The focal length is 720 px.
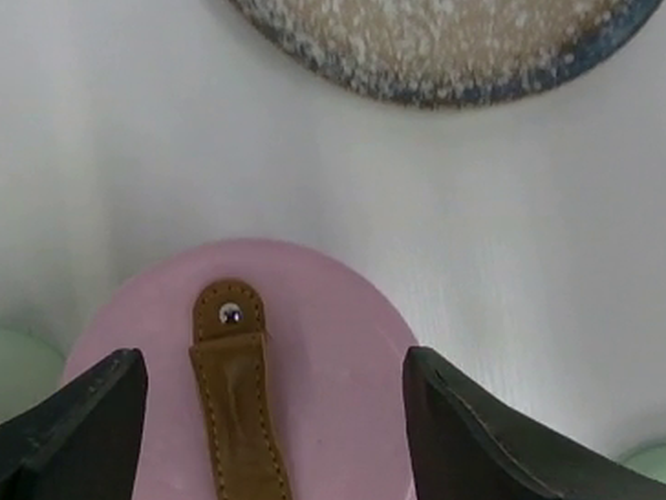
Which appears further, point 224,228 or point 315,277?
point 224,228

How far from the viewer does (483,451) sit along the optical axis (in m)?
0.09

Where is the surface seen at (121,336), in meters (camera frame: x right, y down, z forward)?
(-0.059, 0.024, 0.193)

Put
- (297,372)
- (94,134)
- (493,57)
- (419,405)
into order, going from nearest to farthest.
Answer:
(419,405)
(297,372)
(94,134)
(493,57)

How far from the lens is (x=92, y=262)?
34.8 centimetres

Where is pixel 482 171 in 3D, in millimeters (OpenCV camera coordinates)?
(77, -41, 384)

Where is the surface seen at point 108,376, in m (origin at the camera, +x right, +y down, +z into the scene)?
(-0.039, 0.022, 0.121)

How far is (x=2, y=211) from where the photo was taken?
0.34 metres

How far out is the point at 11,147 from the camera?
0.35m

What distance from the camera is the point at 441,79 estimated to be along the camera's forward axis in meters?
0.37

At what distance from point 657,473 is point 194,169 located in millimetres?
277

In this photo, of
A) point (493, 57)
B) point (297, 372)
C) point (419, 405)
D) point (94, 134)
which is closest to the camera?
point (419, 405)

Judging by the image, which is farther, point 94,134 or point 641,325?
point 641,325

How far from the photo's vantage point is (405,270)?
0.37 m

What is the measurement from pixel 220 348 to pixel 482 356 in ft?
0.73

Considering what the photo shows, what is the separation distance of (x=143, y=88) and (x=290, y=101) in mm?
75

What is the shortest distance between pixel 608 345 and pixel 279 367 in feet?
0.83

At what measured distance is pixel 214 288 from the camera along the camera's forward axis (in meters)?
0.19

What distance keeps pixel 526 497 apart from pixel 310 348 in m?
0.12

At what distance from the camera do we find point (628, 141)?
0.40 metres

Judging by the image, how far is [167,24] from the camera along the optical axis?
0.37 meters

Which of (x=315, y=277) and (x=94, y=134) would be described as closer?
(x=315, y=277)

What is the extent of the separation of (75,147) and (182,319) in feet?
0.64
